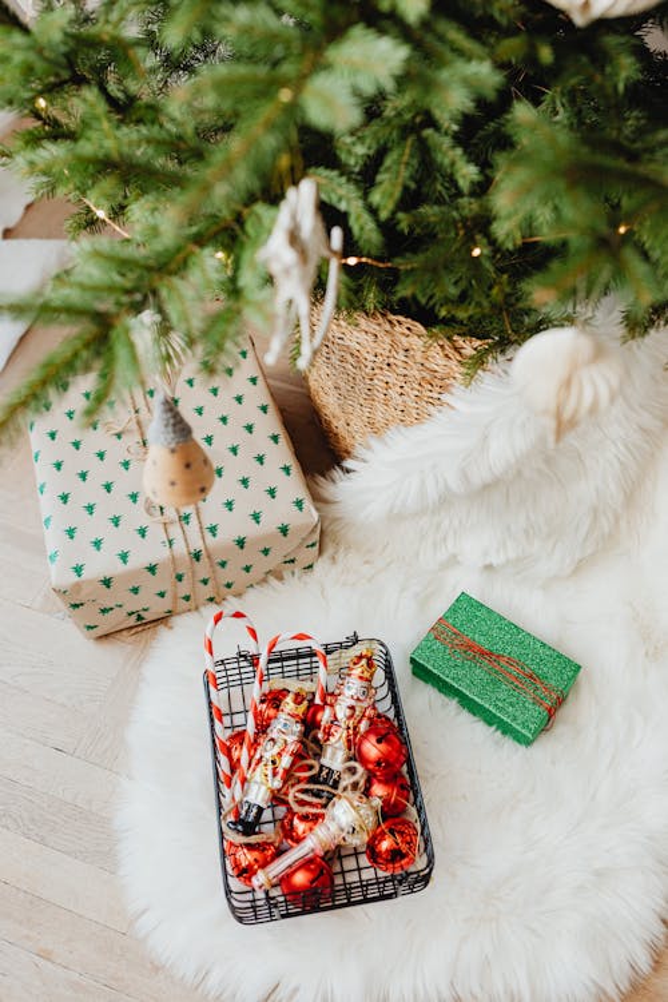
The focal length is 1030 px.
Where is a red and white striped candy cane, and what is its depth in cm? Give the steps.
Position in the image: (215, 691)
Endpoints: (223, 794), (225, 612)
Apparent size = sqrt((225 - 223)^2 + (794 - 612)^2) = 182 px
Real size: about 17.4 cm
Depth = focal length * real size / apparent size = 1030 * 17.4 / 182 = 98.5 cm
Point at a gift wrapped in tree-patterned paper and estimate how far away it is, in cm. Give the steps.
Position in the image: (148, 539)
Endpoints: (47, 539), (295, 461)
Apparent size = sqrt((295 - 47)^2 + (539 - 461)^2) = 260 px
Real size: about 27.2 cm
Depth = focal length * real size / apparent size = 1030 * 27.2 / 260 = 107.8 cm
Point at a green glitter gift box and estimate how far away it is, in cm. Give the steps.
Position in the image: (494, 668)
Endpoints: (429, 631), (557, 707)
Apparent size = sqrt((557 - 429)^2 + (707 - 631)^2) = 149 px
Real size: about 15.5 cm
Depth = focal length * real size / apparent size = 1030 * 15.5 / 149 = 107.1 cm
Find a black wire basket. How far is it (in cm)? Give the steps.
Position in the image: (346, 858)
Endpoints: (290, 649), (338, 906)
Apparent size = sqrt((338 - 290)^2 + (906 - 649)^2) = 261 px
Real size: about 25.6 cm
Depth = focal length * real size / apparent size = 1030 * 25.6 / 261 = 101.0 cm
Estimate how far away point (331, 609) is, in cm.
114.9
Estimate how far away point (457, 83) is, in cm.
70.7
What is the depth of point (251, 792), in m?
0.967
